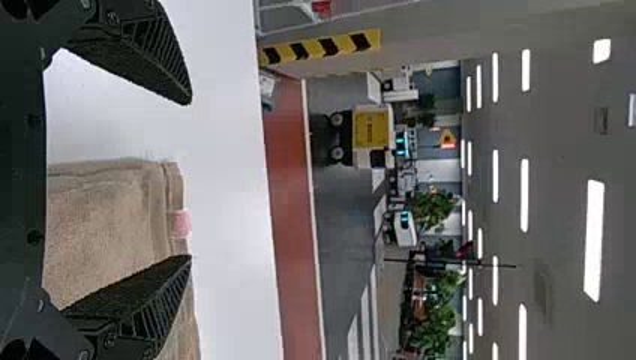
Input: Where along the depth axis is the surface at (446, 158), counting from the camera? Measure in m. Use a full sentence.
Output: The camera is separated from the surface at (446, 158) by 8.81 m.
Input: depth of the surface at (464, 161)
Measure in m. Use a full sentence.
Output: In this image, the depth of the surface at (464, 161) is roughly 8.62 m.
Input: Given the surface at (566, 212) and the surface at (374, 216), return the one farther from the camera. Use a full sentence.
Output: Of the surface at (566, 212) and the surface at (374, 216), the more remote from the camera is the surface at (374, 216).
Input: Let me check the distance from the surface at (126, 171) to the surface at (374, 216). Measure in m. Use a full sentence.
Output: Going straight from the surface at (126, 171) to the surface at (374, 216) covers 6.30 m.
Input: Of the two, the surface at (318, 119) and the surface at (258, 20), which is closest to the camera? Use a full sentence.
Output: Weighing the surface at (318, 119) against the surface at (258, 20) for camera distance, the nearer is the surface at (258, 20).
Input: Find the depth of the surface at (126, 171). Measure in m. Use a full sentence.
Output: The distance from the camera to the surface at (126, 171) is 0.25 m.
